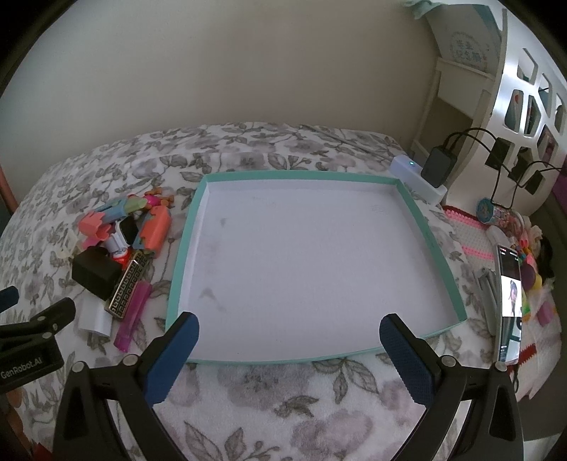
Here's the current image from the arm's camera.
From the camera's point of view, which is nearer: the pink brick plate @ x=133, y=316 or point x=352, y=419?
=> point x=352, y=419
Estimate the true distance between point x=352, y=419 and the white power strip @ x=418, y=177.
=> 371mm
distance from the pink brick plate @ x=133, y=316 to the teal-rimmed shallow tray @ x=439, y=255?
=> 350mm
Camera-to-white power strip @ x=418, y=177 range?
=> 320mm
